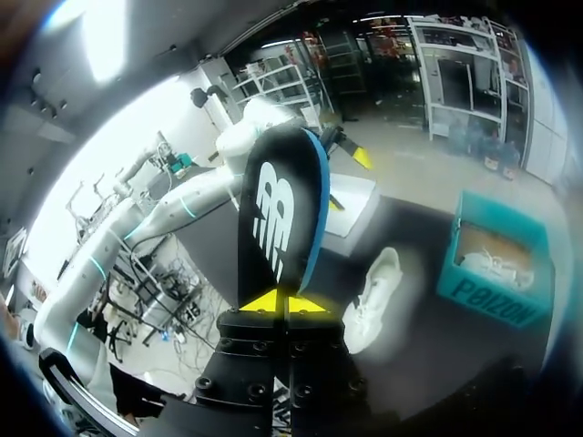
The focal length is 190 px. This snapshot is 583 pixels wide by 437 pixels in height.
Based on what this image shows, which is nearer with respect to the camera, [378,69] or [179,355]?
[179,355]

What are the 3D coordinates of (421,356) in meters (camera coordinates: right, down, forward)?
(0.344, 0.343, 0.300)

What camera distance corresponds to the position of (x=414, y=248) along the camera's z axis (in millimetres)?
515

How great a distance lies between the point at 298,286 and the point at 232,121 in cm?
534.2

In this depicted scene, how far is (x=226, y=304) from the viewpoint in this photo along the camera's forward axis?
1.601 metres

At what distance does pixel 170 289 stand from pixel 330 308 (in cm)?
200.6

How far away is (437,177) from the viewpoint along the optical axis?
1.614m

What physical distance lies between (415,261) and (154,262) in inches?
100.58

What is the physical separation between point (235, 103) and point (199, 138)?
139.9 centimetres

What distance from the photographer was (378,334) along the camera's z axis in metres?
0.400

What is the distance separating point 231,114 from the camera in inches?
173.43

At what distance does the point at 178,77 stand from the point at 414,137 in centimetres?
506.4

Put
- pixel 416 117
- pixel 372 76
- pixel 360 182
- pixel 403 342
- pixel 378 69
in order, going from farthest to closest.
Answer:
pixel 372 76 → pixel 378 69 → pixel 416 117 → pixel 360 182 → pixel 403 342

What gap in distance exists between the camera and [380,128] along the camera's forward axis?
2731 mm

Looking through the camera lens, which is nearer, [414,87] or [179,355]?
[179,355]

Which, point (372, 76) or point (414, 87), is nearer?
point (414, 87)

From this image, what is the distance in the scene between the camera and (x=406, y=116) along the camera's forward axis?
8.986 feet

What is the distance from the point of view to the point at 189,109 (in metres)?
3.645

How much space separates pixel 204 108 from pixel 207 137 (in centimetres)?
75.8

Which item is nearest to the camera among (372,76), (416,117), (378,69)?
(416,117)

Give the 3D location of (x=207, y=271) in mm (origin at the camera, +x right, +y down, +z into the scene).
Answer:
(-362, 237, 821)

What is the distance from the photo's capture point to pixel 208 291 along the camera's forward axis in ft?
5.758

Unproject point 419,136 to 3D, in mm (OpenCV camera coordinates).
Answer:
(2059, -1300, 2208)
